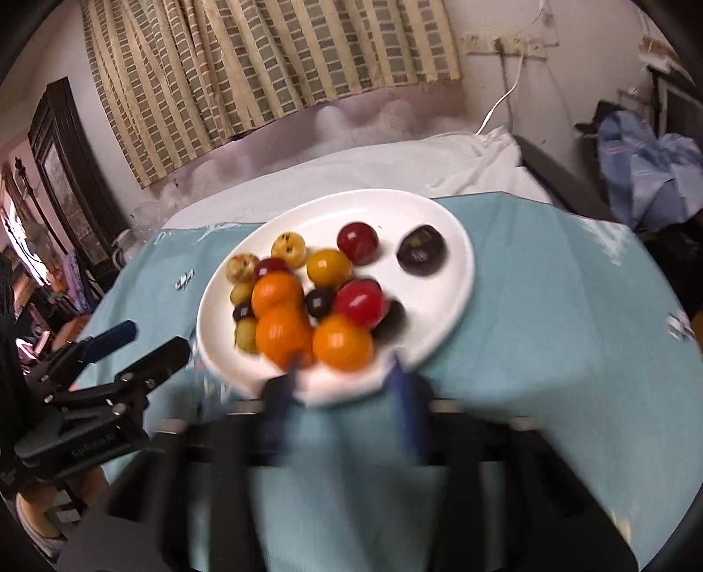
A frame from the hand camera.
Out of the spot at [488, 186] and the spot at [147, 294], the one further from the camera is the spot at [147, 294].
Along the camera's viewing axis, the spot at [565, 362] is 119 mm out.
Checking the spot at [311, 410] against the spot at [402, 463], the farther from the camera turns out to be the spot at [311, 410].
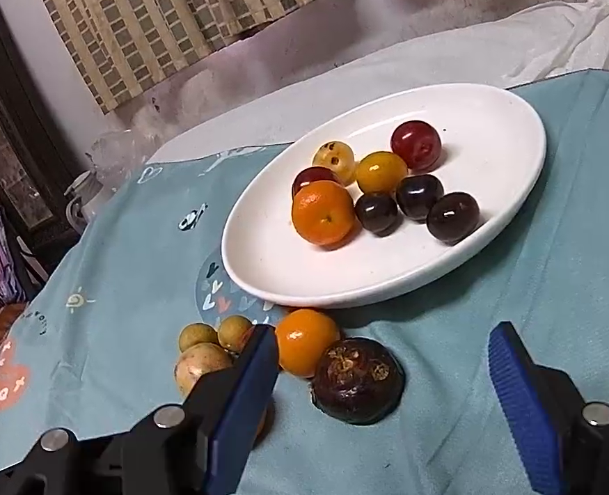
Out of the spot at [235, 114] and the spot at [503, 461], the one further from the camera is the spot at [235, 114].
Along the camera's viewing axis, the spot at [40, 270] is 1974 mm out.
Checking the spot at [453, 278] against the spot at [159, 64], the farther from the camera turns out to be the spot at [159, 64].
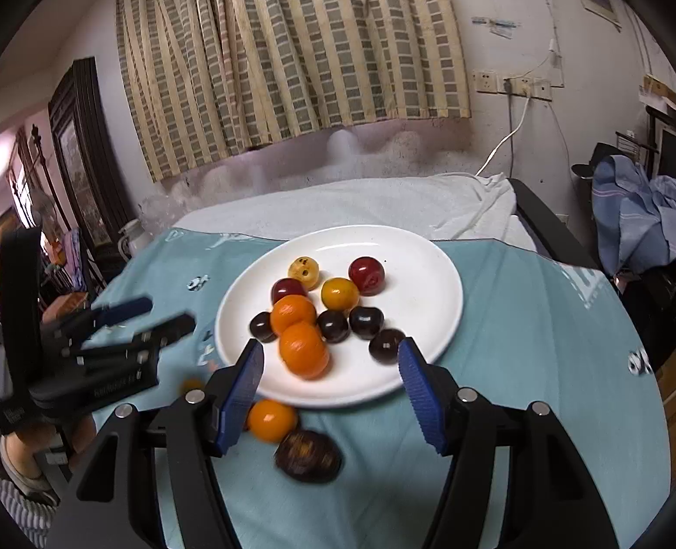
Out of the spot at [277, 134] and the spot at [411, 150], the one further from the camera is the spot at [411, 150].
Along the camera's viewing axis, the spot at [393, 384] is 173 mm out.
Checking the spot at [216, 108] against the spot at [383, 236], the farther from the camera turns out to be the spot at [216, 108].
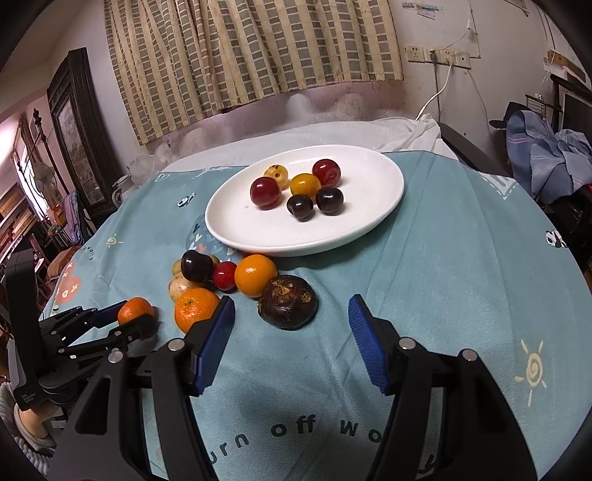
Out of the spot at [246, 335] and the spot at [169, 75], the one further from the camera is the spot at [169, 75].
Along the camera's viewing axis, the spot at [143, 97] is 845 mm out.
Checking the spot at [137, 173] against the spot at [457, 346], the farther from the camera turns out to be the spot at [137, 173].
